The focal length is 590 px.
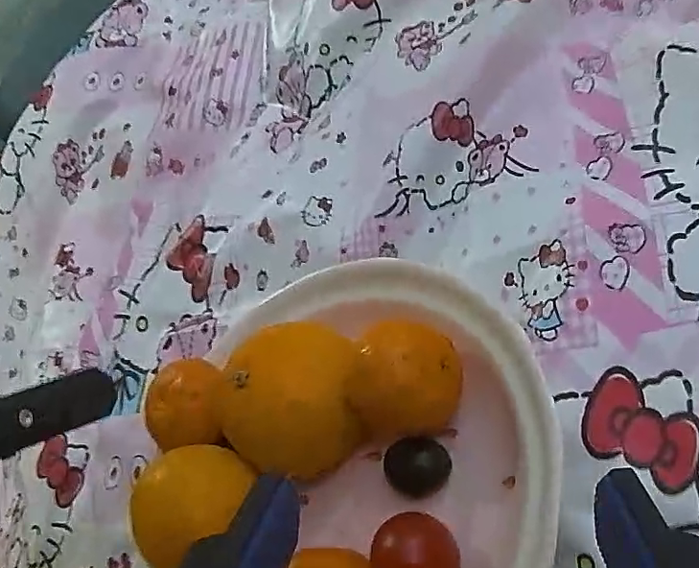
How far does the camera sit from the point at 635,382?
17.3 cm

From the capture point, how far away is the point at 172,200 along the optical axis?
0.407 m

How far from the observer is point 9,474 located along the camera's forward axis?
1.335 feet

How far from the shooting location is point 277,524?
104 mm

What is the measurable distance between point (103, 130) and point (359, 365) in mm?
372

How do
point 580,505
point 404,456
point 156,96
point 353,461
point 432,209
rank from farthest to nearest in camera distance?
point 156,96 → point 432,209 → point 353,461 → point 404,456 → point 580,505

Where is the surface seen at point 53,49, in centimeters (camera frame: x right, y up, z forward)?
(-30.1, 23.3, 50.4)

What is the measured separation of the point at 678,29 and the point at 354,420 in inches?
9.13

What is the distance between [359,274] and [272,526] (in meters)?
0.160

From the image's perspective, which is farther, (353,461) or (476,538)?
(353,461)

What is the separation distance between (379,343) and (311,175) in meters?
0.129

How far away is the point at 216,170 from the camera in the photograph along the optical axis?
397 millimetres

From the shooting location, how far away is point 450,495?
0.659ft

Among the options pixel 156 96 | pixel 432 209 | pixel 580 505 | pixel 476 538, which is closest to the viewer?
pixel 580 505

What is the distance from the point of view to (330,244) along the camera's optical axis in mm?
278

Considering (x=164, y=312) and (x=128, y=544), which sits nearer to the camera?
(x=128, y=544)

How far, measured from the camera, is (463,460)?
0.667ft

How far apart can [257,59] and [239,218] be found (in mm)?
161

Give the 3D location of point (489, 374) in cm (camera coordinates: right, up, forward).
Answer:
(4.9, -3.2, 20.1)

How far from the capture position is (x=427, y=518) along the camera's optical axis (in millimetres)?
183

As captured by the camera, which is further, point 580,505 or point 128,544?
point 128,544

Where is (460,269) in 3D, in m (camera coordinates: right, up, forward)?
(0.045, 0.006, 0.238)

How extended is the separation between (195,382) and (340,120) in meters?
0.160
